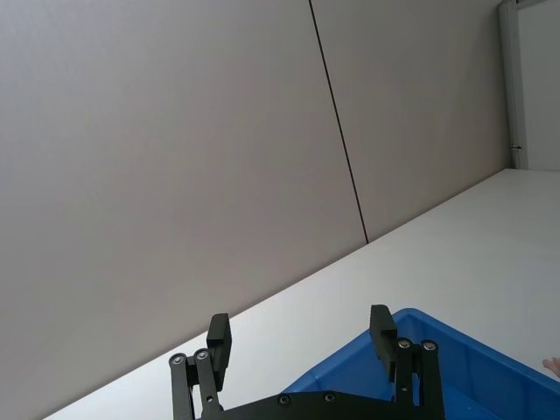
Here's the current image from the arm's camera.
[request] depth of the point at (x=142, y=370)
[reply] Roughly 479 mm from the viewpoint.
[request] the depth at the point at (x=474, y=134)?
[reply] Roughly 734 mm.
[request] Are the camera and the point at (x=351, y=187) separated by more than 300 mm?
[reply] Yes
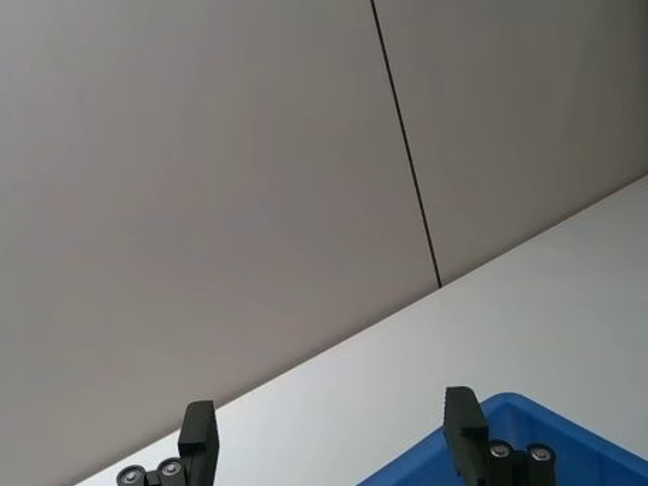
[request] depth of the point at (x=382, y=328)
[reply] Roughly 604 mm from the viewpoint.
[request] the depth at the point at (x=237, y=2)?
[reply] Roughly 491 mm.
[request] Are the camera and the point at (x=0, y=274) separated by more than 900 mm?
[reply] No
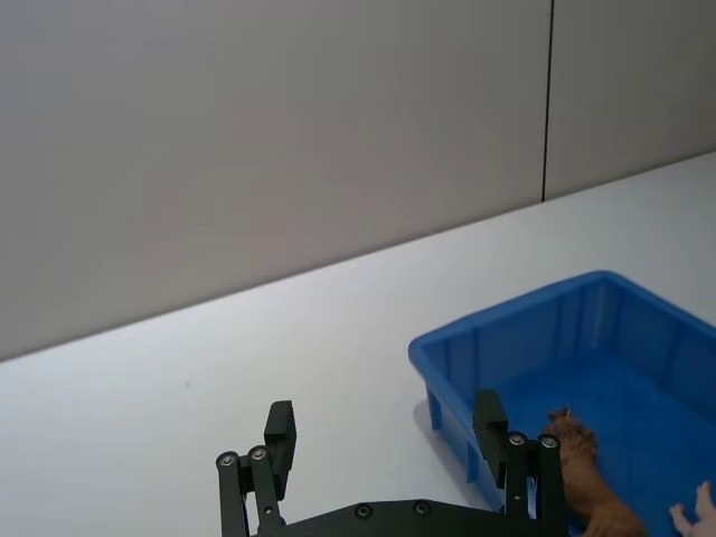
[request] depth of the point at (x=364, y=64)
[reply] Roughly 465 mm from the viewpoint.
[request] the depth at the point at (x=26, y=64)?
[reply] Roughly 370 mm.
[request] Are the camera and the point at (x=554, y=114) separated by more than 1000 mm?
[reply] No
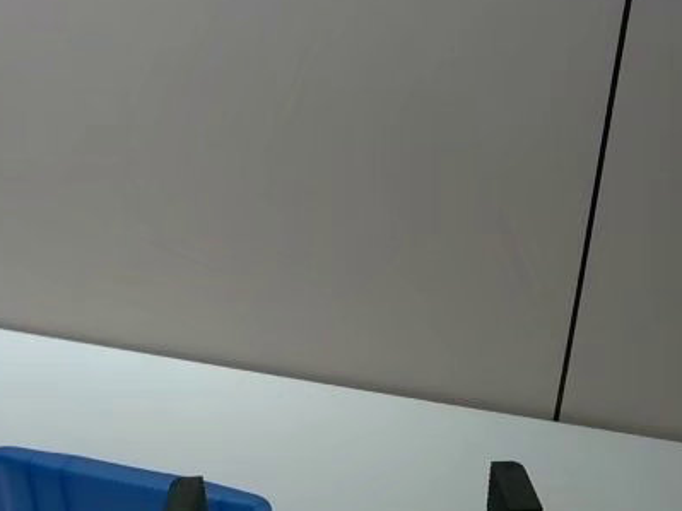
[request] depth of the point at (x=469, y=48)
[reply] Roughly 498 mm from the viewpoint.
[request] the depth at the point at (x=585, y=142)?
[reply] Roughly 494 mm.
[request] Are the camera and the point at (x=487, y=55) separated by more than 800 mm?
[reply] No
